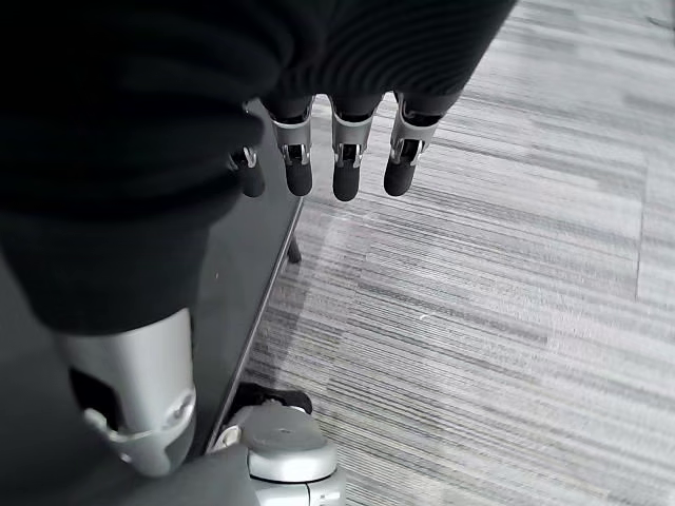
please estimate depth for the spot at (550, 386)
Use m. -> 0.537 metres.
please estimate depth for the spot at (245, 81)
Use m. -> 0.060 metres.
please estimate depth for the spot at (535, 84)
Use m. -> 0.678 metres.
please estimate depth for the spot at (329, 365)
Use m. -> 0.568 metres.
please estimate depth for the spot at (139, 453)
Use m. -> 0.093 metres.
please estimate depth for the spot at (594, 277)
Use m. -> 0.575 metres.
